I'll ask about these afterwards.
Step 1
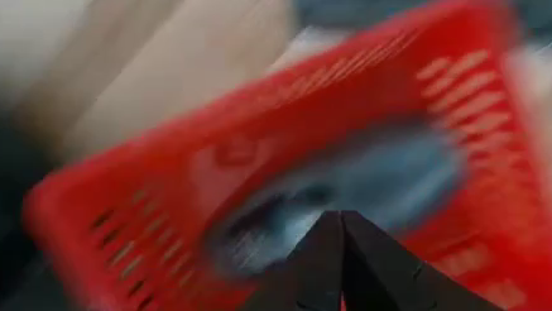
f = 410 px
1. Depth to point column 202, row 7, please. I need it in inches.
about 6.8 inches
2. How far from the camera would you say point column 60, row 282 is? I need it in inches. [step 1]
about 6.8 inches
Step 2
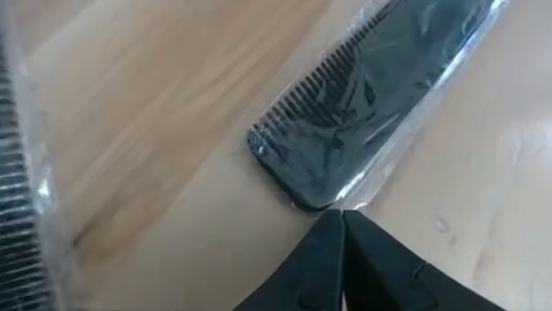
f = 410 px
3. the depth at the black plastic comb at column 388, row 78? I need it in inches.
about 5.1 inches
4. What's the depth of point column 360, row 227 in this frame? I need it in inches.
about 3.6 inches
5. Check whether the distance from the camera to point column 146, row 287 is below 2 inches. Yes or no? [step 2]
no
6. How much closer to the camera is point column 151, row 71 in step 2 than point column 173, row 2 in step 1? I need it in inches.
2.3 inches
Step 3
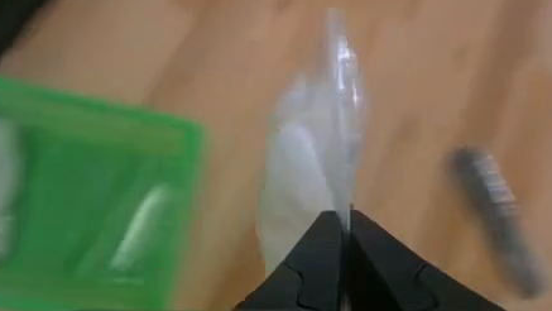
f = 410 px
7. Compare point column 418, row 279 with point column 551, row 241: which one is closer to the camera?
point column 418, row 279
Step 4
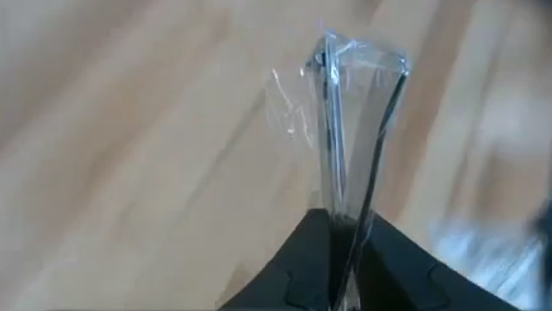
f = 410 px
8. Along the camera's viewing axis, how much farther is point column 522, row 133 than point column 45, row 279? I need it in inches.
about 6.4 inches
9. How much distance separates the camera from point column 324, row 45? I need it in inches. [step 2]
about 5.1 inches
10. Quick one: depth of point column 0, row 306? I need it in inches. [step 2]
about 3.5 inches
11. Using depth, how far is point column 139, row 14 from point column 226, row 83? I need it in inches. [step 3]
about 3.2 inches
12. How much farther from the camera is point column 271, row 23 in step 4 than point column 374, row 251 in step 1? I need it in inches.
8.9 inches
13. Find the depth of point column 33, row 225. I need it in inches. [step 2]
about 3.8 inches
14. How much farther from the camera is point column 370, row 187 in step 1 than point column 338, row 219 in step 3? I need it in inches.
2.2 inches
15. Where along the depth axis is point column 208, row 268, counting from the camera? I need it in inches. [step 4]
about 9.2 inches
